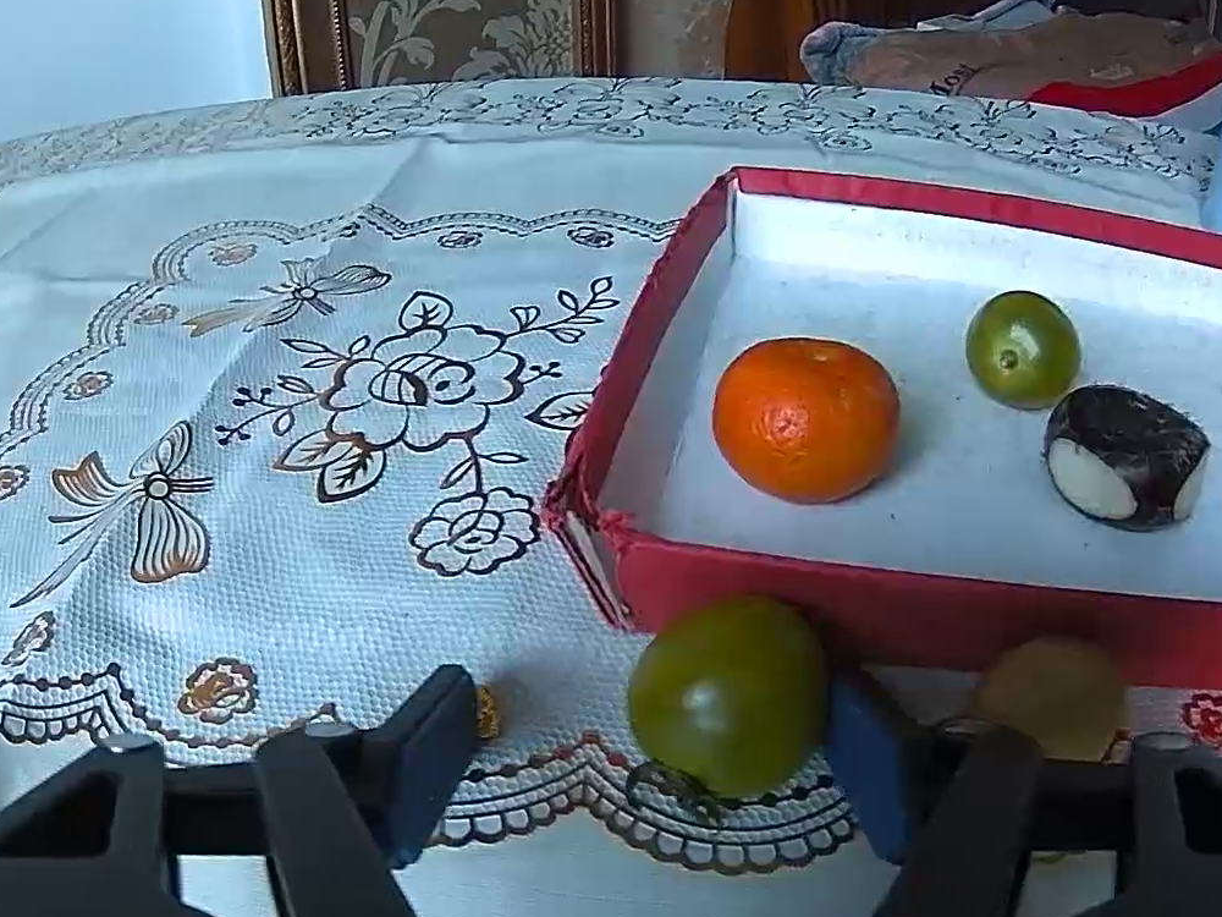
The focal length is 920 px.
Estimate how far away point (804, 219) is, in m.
0.307
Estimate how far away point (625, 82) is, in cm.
54.7
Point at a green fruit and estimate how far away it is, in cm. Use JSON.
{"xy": [728, 691], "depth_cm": 14.2}
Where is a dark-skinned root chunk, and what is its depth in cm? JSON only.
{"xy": [1122, 454], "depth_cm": 19.5}
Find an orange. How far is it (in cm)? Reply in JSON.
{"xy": [803, 410], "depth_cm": 20.0}
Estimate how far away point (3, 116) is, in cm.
67.4
